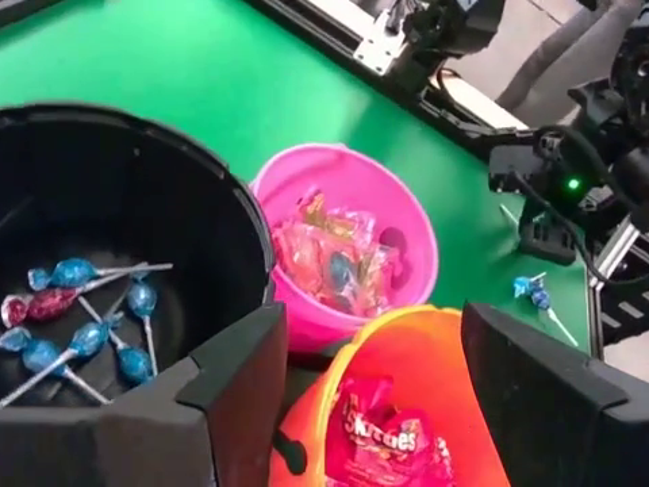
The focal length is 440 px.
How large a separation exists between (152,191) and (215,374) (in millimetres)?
262

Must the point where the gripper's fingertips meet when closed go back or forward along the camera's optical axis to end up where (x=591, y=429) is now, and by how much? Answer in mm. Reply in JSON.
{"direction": "back", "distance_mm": 49}

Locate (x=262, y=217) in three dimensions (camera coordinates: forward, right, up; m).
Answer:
(0.260, -0.036, 0.015)

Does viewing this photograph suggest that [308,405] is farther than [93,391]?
No

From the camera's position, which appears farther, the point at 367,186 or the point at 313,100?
the point at 313,100

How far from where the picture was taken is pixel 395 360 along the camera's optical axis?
313 mm

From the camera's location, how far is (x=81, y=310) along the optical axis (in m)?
0.314

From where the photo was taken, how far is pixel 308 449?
0.210m

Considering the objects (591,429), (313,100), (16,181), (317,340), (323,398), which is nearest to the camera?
(591,429)

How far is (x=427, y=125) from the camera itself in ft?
2.068

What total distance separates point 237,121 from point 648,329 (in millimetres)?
749

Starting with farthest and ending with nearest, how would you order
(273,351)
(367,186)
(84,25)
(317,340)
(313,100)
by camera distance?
1. (313,100)
2. (84,25)
3. (367,186)
4. (317,340)
5. (273,351)

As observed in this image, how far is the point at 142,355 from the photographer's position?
1.009 feet

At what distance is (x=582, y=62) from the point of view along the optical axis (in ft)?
4.988

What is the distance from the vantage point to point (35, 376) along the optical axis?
0.921 ft

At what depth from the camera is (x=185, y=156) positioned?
0.271 m

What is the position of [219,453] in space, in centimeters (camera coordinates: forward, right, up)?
(6.3, -1.5, -3.0)

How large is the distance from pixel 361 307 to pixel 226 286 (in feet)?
0.317

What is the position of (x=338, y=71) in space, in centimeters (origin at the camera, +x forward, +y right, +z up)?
(61.1, 2.0, 24.0)

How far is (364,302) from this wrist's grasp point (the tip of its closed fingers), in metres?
0.213

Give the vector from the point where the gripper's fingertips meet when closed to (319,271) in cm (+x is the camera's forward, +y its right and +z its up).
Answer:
(20.7, -1.7, 0.0)

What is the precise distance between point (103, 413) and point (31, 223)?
30.6 cm

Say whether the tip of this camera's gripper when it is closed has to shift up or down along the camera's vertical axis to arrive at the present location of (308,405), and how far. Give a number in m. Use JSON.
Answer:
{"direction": "down", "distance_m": 0.067}

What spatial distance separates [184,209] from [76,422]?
0.280 m

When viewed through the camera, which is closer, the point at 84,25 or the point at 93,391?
the point at 93,391

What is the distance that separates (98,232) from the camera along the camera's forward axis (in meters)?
0.321

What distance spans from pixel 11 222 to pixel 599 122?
47.6 cm
